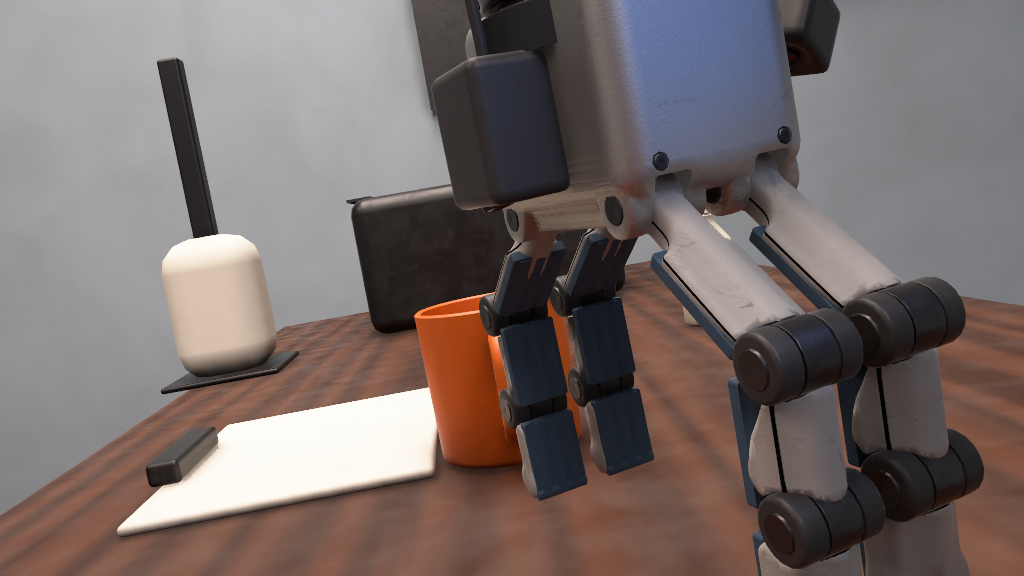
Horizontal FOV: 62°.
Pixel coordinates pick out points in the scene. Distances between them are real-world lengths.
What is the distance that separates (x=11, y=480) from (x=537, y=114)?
3022mm

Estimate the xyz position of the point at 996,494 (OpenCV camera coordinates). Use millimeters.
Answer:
(223, 95, 395)

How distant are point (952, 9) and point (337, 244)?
2.130 metres

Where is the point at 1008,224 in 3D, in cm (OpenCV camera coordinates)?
(165.8, -21.2, 286.6)

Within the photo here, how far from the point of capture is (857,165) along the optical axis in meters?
2.813

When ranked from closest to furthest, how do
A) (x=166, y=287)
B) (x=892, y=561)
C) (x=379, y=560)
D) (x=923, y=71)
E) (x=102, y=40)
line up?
(x=892, y=561)
(x=379, y=560)
(x=166, y=287)
(x=102, y=40)
(x=923, y=71)

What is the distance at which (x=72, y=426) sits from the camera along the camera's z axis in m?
2.701

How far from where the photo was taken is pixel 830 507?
168mm

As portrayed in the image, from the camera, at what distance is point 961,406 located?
0.528 metres

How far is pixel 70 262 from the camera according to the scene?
8.724 ft

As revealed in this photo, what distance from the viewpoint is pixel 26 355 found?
8.769 ft

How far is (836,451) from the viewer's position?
0.549ft

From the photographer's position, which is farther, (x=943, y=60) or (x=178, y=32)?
(x=943, y=60)

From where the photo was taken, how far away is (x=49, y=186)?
8.648 feet

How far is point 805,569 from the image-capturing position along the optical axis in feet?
0.565

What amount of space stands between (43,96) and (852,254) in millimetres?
2911

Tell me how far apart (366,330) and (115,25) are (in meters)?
1.712

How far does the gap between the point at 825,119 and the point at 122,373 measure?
7.844 feet

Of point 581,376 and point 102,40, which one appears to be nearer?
point 581,376

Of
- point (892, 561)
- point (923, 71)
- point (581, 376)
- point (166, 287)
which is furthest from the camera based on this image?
point (923, 71)

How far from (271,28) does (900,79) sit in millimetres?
2018

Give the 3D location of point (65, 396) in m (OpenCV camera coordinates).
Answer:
(-1.400, 0.340, 2.692)

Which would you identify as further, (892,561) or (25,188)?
(25,188)
